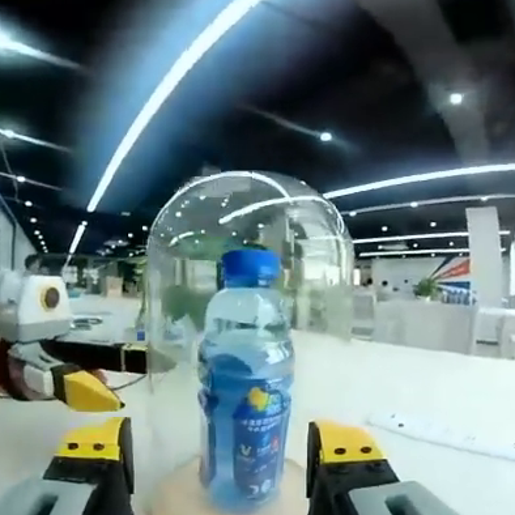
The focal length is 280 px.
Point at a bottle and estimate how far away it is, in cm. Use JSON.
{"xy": [247, 377], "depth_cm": 16.5}
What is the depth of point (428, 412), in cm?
33.0
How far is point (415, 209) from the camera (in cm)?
380.2
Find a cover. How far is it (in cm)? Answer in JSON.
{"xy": [242, 275], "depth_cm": 18.1}
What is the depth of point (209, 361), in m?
0.177
